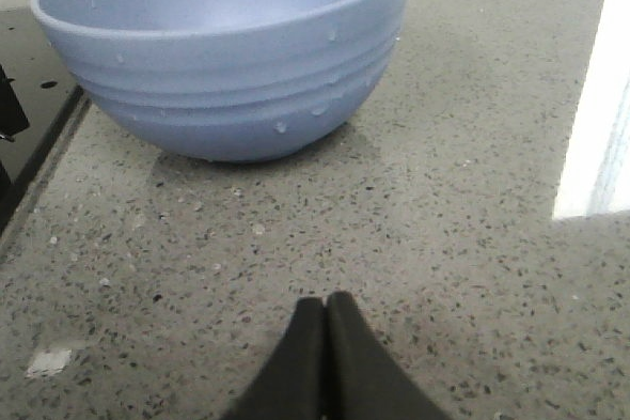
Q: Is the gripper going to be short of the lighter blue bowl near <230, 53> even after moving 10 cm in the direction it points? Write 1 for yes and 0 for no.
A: 0
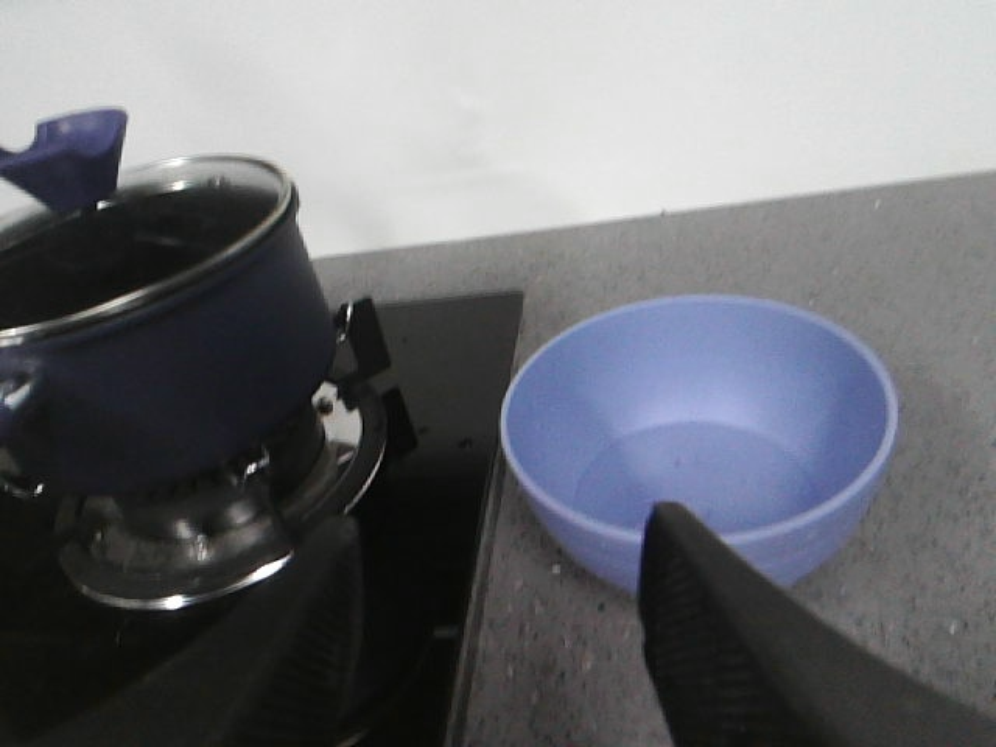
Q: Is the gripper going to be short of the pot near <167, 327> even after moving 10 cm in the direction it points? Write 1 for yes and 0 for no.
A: 1
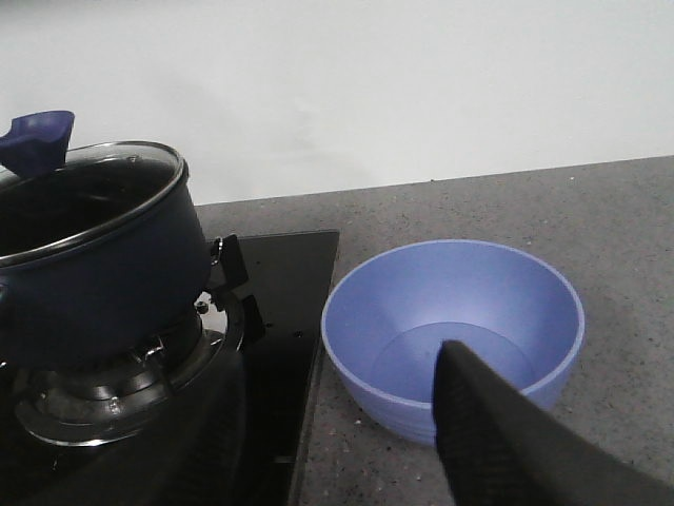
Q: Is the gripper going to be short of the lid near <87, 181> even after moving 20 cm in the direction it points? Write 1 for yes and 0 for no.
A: 1
